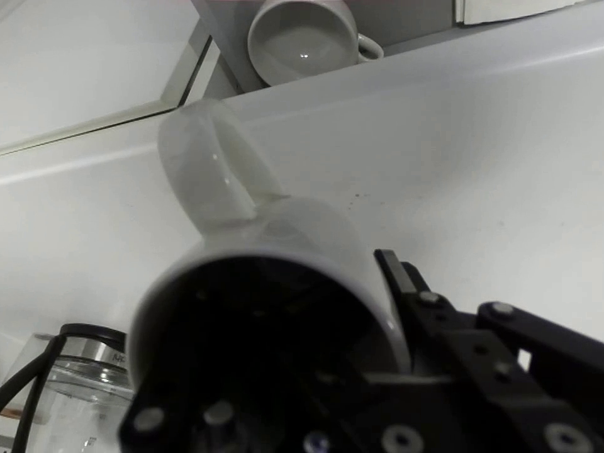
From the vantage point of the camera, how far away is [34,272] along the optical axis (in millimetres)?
516

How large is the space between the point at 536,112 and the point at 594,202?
8.9 centimetres

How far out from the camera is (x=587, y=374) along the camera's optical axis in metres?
0.103

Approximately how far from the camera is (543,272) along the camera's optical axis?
1.150 ft

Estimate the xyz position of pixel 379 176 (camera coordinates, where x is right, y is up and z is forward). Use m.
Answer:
(0.051, 0.033, 0.288)

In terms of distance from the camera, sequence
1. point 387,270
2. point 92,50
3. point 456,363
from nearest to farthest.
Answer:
point 456,363 < point 387,270 < point 92,50

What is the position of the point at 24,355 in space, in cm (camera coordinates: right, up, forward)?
(-49.2, -23.0, 74.4)

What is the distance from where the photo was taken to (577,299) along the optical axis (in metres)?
0.378

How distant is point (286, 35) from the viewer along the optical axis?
0.401 metres

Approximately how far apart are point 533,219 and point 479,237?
0.039 m

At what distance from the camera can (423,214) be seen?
0.312 metres

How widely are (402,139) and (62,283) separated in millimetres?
469

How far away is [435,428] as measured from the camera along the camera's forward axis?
79 mm

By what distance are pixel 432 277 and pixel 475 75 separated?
0.674 feet

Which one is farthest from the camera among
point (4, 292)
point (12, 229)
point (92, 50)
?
point (4, 292)

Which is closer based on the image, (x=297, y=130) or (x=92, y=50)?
(x=297, y=130)

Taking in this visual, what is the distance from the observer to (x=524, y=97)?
0.225 meters

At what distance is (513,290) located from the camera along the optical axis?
0.381 metres

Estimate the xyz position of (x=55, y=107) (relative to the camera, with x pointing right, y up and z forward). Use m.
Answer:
(-0.247, 0.119, 0.420)

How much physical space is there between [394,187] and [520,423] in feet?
0.758

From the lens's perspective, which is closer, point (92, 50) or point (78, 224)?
point (78, 224)

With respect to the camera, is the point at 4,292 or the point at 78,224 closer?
the point at 78,224

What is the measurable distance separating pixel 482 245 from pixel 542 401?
27.3 cm
